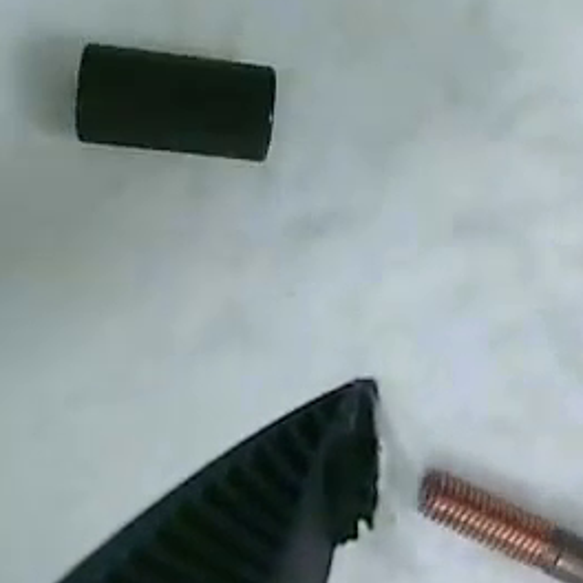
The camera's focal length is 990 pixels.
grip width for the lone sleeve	1.7 centimeters
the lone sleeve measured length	3.3 centimeters
